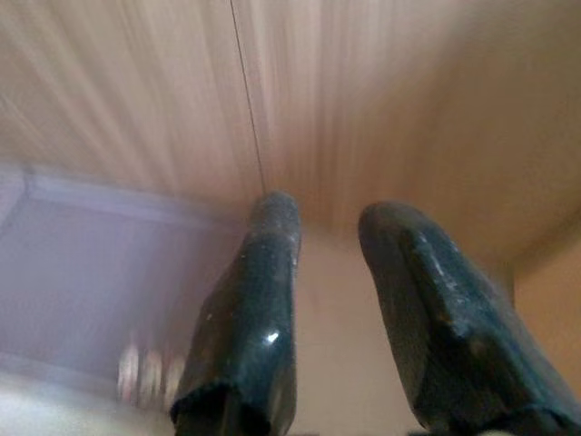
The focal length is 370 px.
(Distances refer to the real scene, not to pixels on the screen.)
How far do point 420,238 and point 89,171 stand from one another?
950 mm

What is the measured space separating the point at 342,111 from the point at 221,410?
438mm

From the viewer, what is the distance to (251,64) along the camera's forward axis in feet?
1.484

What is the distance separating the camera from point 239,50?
44.1cm

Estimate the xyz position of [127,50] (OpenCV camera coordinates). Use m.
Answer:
(-0.221, -0.222, 0.497)

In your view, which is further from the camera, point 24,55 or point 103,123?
point 103,123

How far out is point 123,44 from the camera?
0.490 metres

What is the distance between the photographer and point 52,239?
0.864 meters

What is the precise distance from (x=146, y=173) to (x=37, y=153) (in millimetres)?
321

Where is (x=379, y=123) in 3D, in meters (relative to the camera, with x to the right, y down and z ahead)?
(0.114, -0.114, 0.468)

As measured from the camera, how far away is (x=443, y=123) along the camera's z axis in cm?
43.6

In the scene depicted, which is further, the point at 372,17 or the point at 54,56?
the point at 54,56

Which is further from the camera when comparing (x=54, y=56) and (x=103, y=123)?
(x=103, y=123)

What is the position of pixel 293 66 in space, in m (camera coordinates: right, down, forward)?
(0.003, -0.175, 0.438)

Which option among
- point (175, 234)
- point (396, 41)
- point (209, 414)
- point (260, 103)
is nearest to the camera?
point (209, 414)

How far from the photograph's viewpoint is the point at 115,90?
1.886 ft

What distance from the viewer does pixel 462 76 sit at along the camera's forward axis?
380 millimetres

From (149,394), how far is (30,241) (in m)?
0.481

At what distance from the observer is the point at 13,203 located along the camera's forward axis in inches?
36.23

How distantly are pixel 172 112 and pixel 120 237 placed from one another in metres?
0.422

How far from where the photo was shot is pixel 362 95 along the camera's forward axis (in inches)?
17.36

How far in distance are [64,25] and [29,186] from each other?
615 mm

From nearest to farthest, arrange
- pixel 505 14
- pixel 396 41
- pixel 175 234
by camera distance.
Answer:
pixel 505 14
pixel 396 41
pixel 175 234
